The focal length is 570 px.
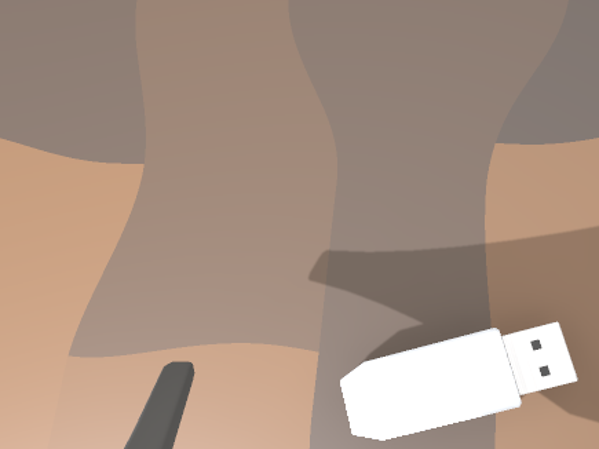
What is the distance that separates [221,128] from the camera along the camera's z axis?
0.494 ft

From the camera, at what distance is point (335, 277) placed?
13.4 cm

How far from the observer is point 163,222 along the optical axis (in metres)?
0.150

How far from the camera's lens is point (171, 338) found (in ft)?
0.470

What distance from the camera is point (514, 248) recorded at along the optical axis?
0.406 ft

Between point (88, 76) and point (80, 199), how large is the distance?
0.035 m

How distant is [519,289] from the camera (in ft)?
0.400

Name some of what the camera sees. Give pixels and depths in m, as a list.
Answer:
- plug (453, 380): 0.115 m

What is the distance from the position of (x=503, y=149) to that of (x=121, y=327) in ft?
0.334

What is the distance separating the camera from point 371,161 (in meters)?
0.137

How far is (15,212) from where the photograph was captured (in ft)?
0.536

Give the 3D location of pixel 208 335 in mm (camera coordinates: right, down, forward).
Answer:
(-21, 26, 141)

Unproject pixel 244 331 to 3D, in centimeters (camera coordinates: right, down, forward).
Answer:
(-1.3, 2.5, 13.8)
